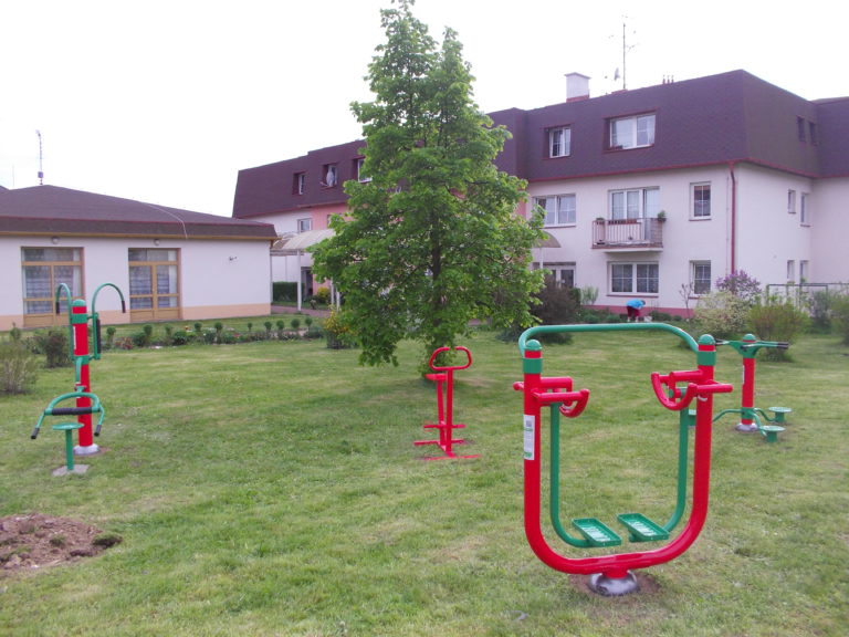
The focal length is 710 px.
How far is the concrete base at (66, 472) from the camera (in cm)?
669.0
